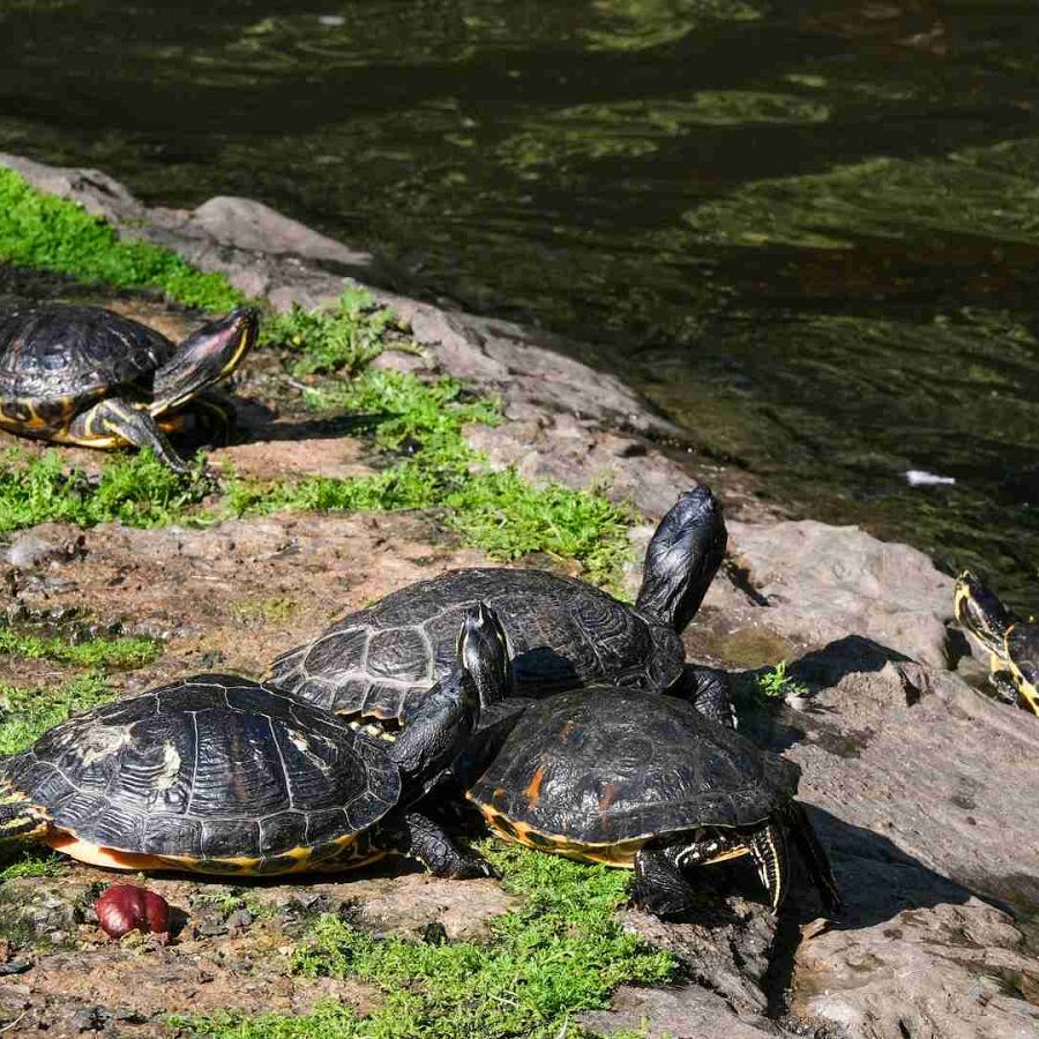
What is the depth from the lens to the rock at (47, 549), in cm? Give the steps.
Edges: (0, 554), (83, 536)
Physical size across the line of sight ≈ 32.9 cm
Size in the image = √((83 − 0)² + (554 − 536)²) = 85 px
Focal length ≈ 1900 px
Distance = focal length × physical size ÷ size in the image = 1900 × 32.9 ÷ 85 = 735.4 cm
